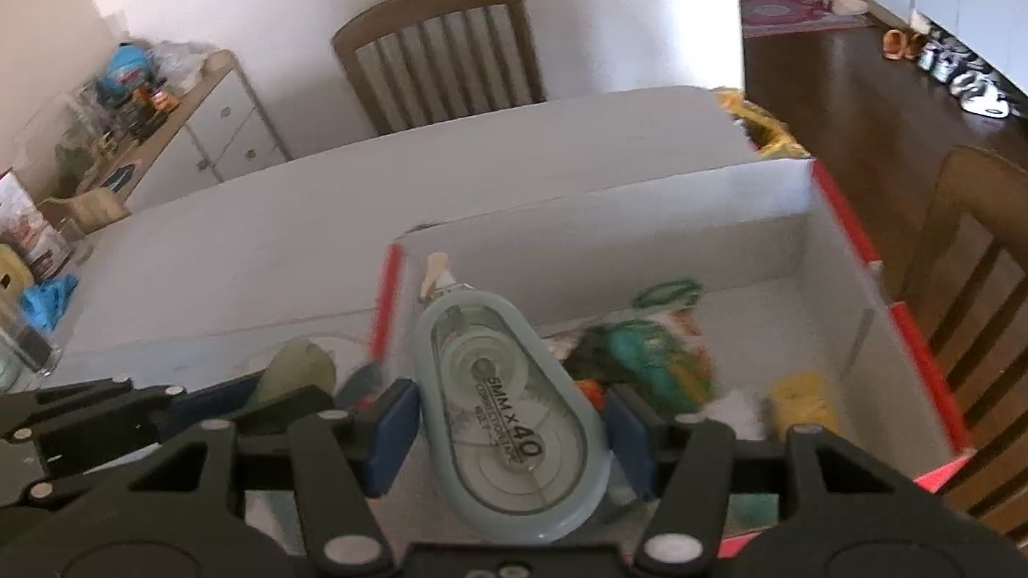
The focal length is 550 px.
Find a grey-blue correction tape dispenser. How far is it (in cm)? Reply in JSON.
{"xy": [508, 410], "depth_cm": 13.9}
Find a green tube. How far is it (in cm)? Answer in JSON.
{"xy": [300, 367], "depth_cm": 18.5}
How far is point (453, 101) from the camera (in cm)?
130.2
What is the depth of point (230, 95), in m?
1.211
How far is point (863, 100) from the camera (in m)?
1.709
